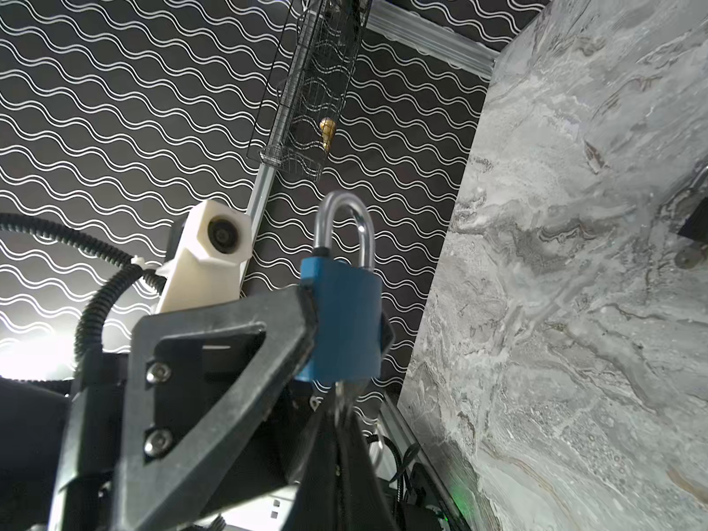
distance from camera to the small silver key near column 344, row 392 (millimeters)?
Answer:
Maybe 95 millimetres.
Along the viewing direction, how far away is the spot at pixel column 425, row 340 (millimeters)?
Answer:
Looks like 580 millimetres.
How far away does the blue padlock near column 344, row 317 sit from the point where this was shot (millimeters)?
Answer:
That's 96 millimetres.
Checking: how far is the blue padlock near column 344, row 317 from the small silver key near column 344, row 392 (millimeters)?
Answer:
I'd say 22 millimetres.
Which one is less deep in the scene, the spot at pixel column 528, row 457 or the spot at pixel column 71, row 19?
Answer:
The spot at pixel column 528, row 457 is closest.
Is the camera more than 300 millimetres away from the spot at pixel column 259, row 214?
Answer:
yes
